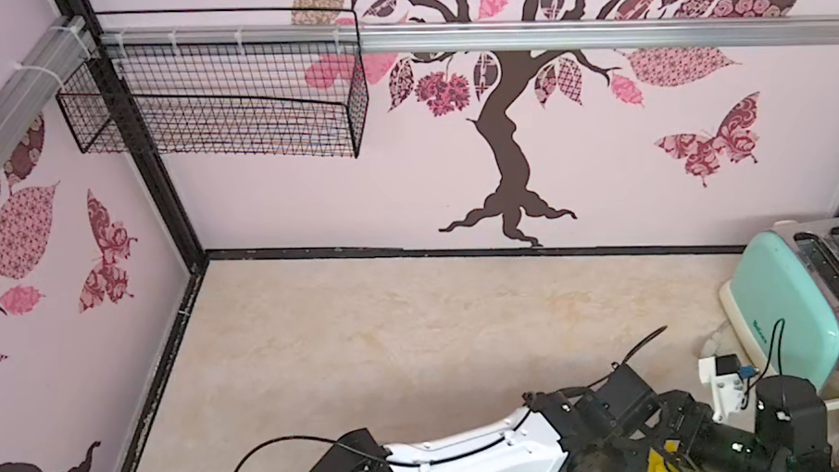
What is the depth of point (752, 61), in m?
1.017
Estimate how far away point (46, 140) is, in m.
0.858
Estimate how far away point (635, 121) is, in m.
1.089
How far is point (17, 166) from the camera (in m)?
0.811
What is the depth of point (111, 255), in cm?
101.0
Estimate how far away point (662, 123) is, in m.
1.095
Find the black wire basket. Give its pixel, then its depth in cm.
(202, 84), 96.8 cm
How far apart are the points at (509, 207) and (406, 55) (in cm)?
33.6
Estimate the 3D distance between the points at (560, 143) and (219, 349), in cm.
65.9
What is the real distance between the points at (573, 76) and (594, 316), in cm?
39.0
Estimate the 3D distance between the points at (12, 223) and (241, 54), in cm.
36.3
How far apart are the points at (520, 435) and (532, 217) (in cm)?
69.5
